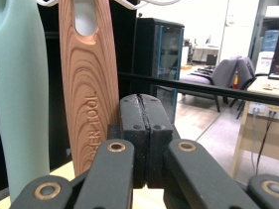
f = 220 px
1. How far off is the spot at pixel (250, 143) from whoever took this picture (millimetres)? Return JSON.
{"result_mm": 1478}
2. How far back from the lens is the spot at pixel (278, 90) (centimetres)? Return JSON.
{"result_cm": 135.3}
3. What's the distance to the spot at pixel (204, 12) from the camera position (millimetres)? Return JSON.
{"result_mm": 4833}
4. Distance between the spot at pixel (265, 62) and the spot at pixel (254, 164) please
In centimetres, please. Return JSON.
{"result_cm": 301.1}
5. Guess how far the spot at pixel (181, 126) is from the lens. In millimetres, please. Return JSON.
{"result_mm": 2698}
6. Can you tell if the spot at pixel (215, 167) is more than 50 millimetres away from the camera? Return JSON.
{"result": true}
